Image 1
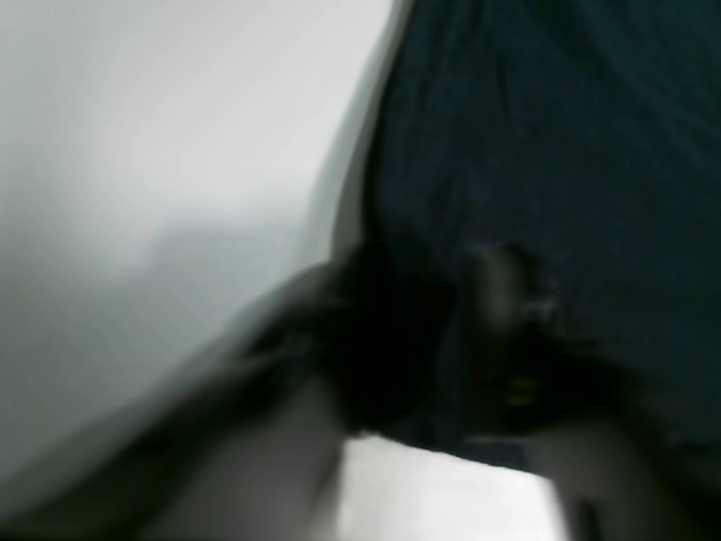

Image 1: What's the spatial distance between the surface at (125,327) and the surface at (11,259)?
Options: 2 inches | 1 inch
1 inch
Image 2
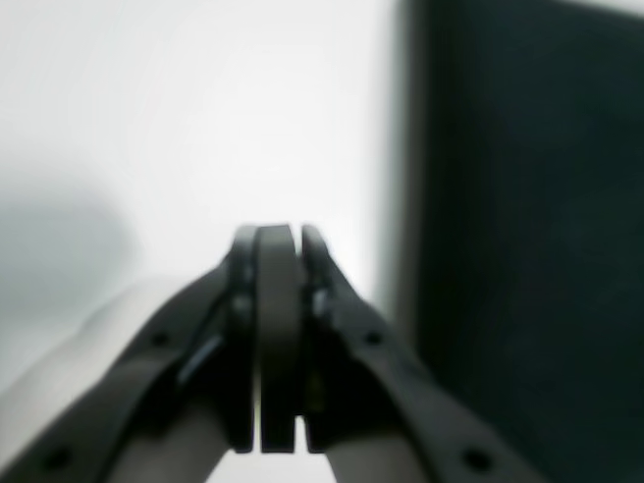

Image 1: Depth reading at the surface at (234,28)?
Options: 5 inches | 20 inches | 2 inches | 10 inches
5 inches
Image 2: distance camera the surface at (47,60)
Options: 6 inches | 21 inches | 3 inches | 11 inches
6 inches
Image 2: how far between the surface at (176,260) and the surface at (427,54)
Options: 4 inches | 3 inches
4 inches
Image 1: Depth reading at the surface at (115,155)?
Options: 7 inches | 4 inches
4 inches
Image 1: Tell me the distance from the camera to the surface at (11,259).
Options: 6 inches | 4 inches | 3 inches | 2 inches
4 inches
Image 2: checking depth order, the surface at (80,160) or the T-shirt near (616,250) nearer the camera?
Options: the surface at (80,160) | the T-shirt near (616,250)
the surface at (80,160)
